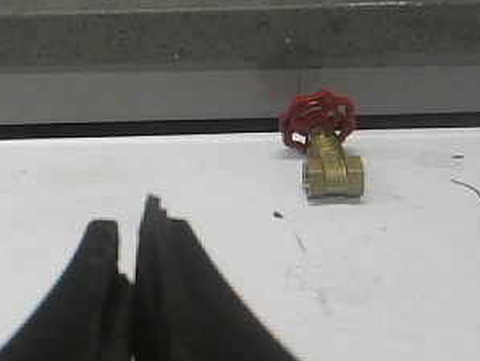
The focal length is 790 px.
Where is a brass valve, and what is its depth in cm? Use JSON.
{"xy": [332, 172], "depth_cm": 48.3}
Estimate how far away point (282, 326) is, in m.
0.388
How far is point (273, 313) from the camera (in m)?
0.397
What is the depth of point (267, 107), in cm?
58.2
